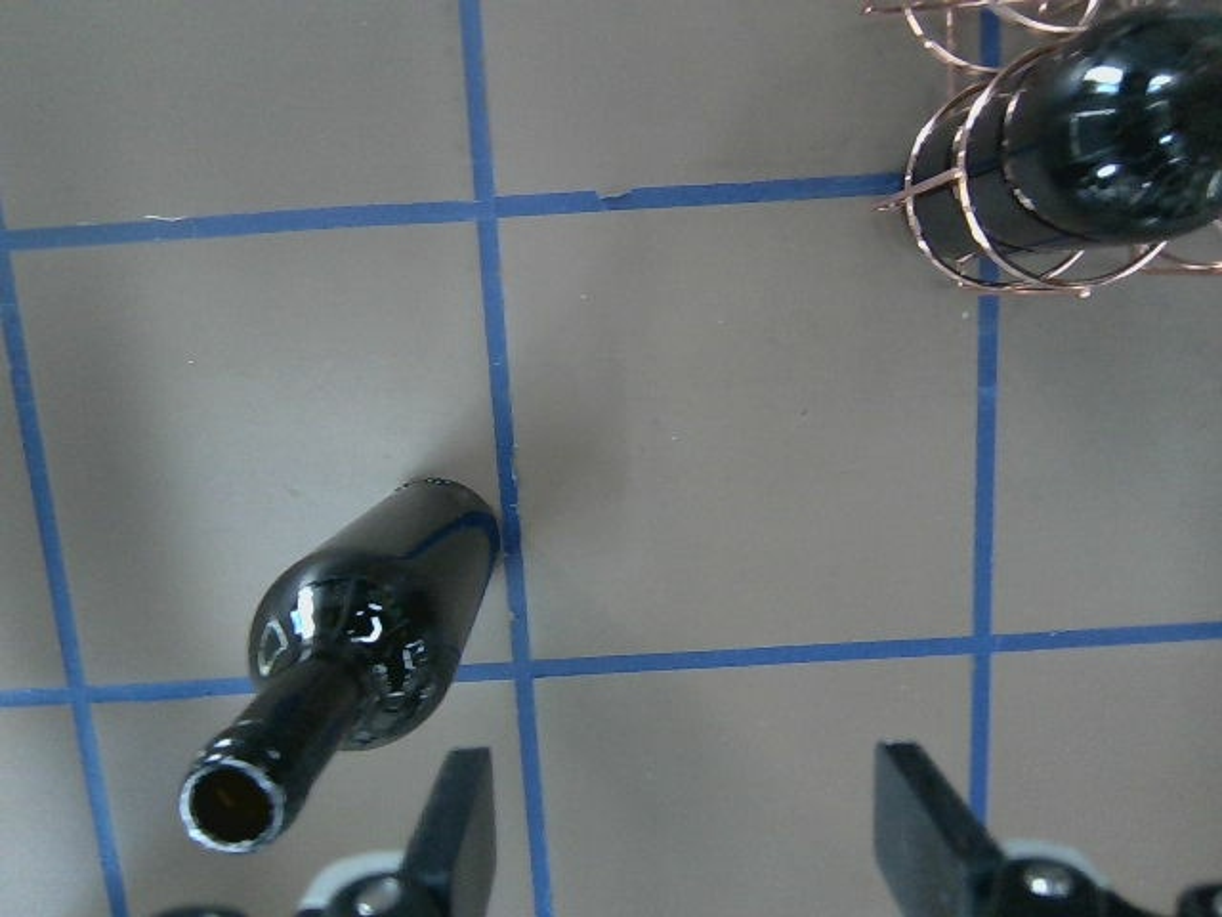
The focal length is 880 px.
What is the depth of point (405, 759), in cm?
48.2
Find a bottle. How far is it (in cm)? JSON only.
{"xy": [358, 631], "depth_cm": 28.7}
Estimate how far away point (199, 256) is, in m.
0.43
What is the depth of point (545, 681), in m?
0.47
